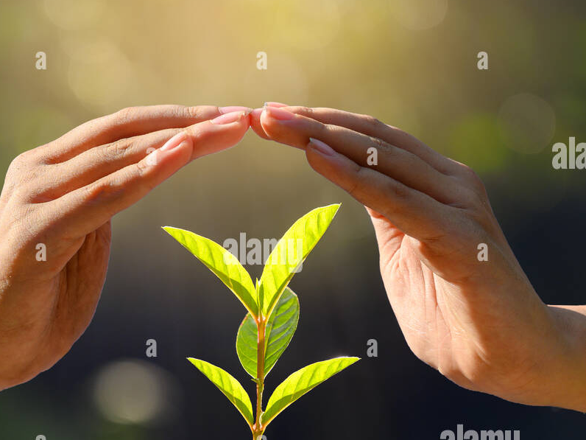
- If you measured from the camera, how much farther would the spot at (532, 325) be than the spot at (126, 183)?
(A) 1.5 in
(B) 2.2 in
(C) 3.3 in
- (B)
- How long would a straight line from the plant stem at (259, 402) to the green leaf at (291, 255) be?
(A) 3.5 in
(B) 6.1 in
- (A)
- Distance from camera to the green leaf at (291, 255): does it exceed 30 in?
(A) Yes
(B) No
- (B)
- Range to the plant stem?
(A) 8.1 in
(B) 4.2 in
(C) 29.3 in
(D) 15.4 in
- (D)
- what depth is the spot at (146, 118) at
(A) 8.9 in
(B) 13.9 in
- (B)
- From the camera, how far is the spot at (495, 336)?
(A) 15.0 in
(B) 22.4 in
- (A)
